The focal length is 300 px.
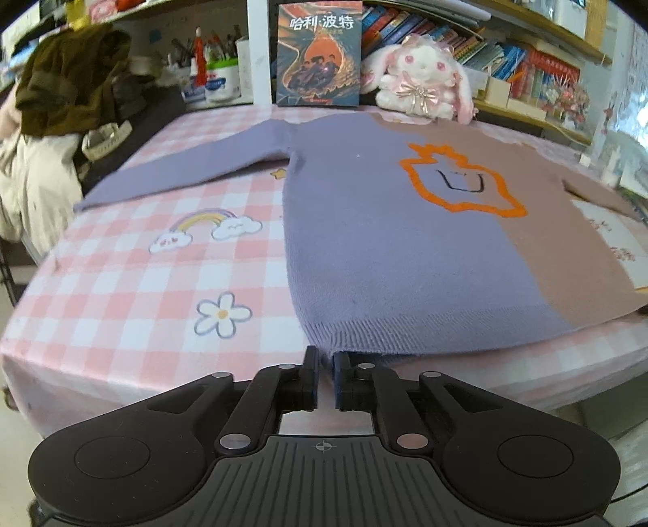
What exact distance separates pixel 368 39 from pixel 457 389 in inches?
27.30

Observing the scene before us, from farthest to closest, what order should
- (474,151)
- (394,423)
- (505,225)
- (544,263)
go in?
(474,151) > (505,225) > (544,263) > (394,423)

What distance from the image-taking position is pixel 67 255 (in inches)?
9.11

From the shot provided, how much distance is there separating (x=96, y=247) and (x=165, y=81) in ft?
1.818

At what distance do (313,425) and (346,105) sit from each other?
0.543 meters

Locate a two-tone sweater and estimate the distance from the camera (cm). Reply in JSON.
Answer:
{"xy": [385, 243], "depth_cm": 23.1}

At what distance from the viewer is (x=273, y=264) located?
0.739 feet

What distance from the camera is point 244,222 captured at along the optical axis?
26.1cm

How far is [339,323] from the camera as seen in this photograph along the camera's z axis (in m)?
0.172

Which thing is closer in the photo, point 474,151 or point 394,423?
point 394,423

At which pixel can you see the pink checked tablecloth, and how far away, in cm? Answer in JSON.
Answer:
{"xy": [142, 284], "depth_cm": 20.9}

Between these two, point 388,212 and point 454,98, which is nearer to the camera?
point 388,212

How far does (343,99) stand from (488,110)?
1.188 feet

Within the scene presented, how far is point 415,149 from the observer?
0.370m

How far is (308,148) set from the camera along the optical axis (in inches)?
13.74

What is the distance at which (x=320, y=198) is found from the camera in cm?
27.3

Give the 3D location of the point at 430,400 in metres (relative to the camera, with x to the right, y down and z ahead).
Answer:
(0.031, 0.036, 0.081)

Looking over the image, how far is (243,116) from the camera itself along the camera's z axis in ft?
1.617

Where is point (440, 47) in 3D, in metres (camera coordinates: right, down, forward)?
(0.217, -0.435, 0.414)
